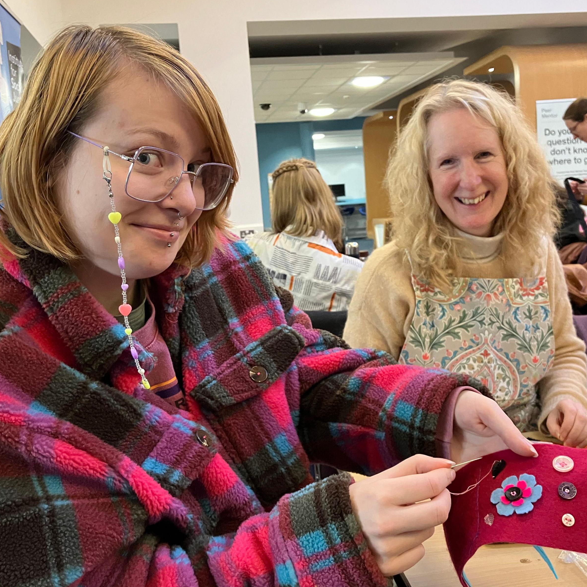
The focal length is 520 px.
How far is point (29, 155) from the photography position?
0.67 metres

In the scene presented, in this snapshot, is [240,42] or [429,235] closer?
[429,235]

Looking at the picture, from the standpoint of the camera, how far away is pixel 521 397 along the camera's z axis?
1428 mm

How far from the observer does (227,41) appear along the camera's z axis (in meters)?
3.50

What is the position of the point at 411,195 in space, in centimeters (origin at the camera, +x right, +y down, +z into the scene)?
(34, -28, 153)

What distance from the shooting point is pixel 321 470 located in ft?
5.44

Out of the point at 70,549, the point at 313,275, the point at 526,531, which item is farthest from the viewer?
the point at 313,275

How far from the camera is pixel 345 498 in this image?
0.62 m

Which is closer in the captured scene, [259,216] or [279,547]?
[279,547]

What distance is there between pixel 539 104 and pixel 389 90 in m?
2.23

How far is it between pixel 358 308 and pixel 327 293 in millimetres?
997

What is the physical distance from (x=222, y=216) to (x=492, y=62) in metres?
4.56

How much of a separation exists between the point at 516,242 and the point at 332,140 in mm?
8982

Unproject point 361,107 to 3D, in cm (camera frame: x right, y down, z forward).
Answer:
(93, -257, 725)

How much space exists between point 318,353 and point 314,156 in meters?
8.79

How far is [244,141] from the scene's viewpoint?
3.57m

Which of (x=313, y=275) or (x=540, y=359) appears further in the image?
(x=313, y=275)

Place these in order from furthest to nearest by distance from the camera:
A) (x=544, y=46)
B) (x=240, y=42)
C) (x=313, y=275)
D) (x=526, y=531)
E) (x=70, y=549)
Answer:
(x=544, y=46), (x=240, y=42), (x=313, y=275), (x=526, y=531), (x=70, y=549)

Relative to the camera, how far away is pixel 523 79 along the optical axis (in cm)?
439

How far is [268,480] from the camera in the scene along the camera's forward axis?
83 cm

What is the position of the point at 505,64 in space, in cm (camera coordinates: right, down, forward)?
(184, -199, 458)

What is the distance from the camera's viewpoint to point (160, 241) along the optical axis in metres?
0.72

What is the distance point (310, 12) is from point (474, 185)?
9.09ft
